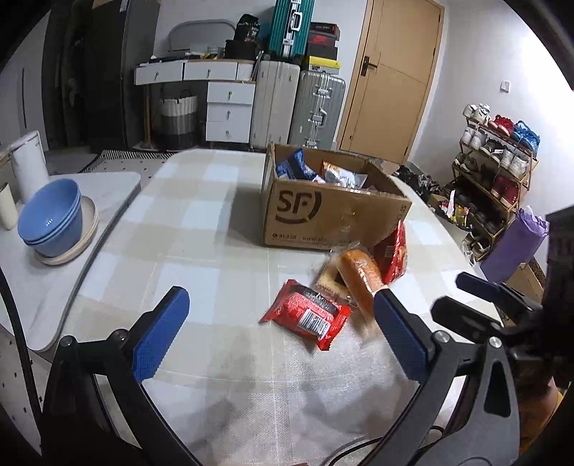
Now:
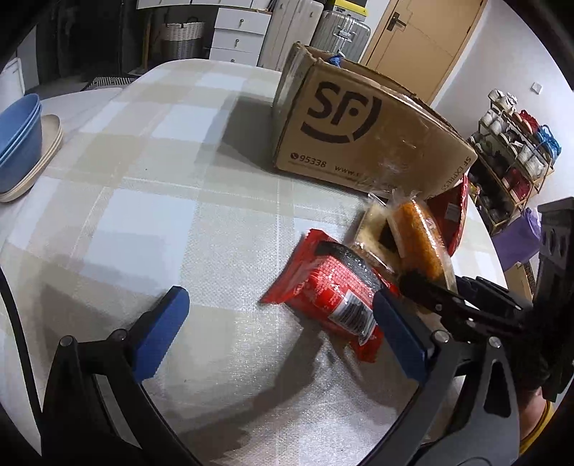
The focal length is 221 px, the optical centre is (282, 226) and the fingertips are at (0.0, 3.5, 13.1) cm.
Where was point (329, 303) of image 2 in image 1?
[296, 317]
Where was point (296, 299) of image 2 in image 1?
[279, 317]
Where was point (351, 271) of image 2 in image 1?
[309, 299]
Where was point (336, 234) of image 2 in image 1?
[306, 280]
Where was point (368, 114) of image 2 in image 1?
[314, 202]
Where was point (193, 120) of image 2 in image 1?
[206, 212]
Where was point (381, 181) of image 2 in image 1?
[338, 240]
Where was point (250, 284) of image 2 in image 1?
[254, 312]
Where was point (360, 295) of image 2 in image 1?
[315, 312]
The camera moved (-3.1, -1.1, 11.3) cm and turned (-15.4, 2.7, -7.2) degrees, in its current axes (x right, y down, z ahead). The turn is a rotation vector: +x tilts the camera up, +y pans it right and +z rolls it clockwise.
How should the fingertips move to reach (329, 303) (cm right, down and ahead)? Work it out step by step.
Same point in image 1: (296, 317)
Lens distortion: small
Without the rotation = (296, 317) rotated by (15.4, -2.7, 7.2) degrees = (278, 253)
Shift in x = 278 − 329 = -51 px
Pixels from centre = 278 − 282 = -4 px
Depth = (focal length × move right − pixels from centre × move ahead) ÷ shift = (221 × (-3.1) − (-4) × 11.3) ÷ (-51) = (-685.1 − (-45.2)) ÷ (-51) = -639.9 ÷ (-51) = 12.5 cm
Right of the camera ≈ 2.8 cm
Down from the camera ≈ 4.7 cm
Offset = (right, down, depth) − fingertips = (2.8, 4.7, 12.5) − (0.0, 3.5, 13.1) = (2.8, 1.2, -0.6) cm
Would the fingertips close on that exact spot? maybe
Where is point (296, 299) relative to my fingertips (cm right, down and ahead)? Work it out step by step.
Same point in image 1: (279, 317)
Lens distortion: too large to triangulate
Depth ≈ 13.0 cm
Right of the camera ≈ 0.8 cm
Down from the camera ≈ 4.5 cm
Offset = (right, down, depth) − fingertips = (0.8, 4.5, 13.0) − (0.0, 3.5, 13.1) = (0.8, 1.0, -0.1) cm
Would the fingertips close on that exact spot? yes
